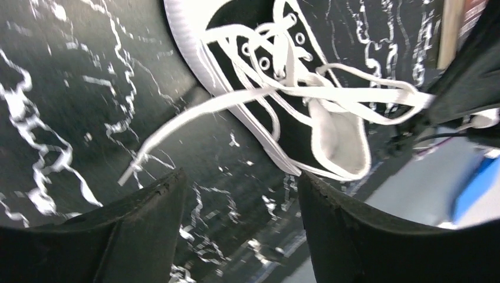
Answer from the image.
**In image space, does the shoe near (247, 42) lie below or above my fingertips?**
Above.

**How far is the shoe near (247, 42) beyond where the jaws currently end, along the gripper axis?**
Approximately 0.088m.

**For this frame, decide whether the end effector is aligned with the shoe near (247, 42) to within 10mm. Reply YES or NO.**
NO

